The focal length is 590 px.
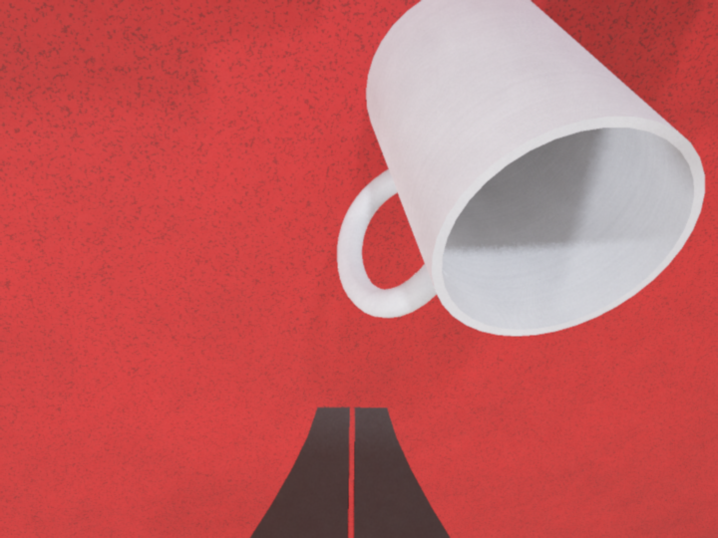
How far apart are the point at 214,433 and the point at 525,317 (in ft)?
0.835

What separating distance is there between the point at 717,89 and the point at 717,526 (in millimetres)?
614

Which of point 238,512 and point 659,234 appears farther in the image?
point 238,512

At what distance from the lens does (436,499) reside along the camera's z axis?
50.7 cm

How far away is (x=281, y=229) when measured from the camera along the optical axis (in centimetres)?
28.1

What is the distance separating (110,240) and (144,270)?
0.023 meters

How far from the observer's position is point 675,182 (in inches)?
6.91

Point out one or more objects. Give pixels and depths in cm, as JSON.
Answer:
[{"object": "mug", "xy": [544, 204], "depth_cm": 23.4}]

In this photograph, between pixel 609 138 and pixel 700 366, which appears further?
pixel 700 366

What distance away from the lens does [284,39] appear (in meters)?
0.221

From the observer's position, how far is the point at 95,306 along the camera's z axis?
293mm

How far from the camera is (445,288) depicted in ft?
0.577

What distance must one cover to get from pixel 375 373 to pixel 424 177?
0.217 metres

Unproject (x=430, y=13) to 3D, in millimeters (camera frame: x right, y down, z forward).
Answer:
(25, -91, 210)

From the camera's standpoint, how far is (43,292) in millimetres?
282

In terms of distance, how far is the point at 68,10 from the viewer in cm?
20.2

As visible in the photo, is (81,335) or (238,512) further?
(238,512)

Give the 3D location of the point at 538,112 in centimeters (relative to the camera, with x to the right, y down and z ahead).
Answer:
(4.6, -4.0, 15.1)
